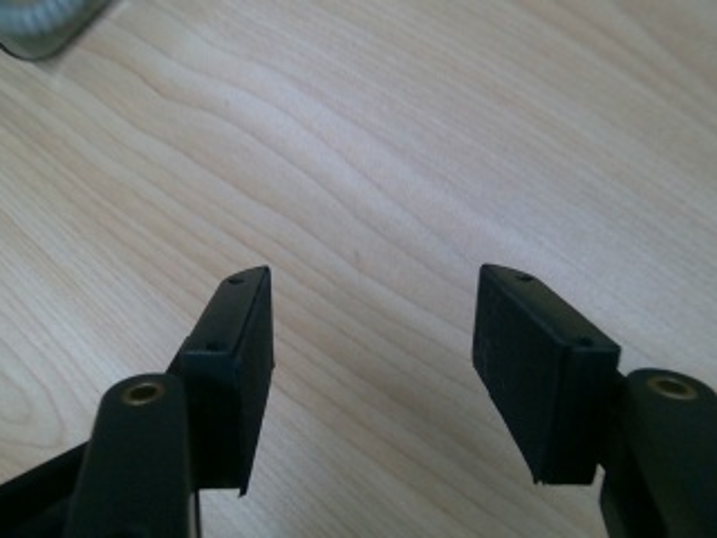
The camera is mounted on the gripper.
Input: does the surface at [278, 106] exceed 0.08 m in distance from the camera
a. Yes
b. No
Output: a
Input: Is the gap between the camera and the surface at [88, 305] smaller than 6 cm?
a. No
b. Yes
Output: a
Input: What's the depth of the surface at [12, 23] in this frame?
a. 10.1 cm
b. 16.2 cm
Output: b
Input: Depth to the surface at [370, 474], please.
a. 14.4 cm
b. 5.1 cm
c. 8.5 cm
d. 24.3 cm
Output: a
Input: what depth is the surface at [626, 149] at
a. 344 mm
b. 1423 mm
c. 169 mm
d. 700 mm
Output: c
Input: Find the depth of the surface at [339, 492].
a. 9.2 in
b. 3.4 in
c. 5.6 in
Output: c
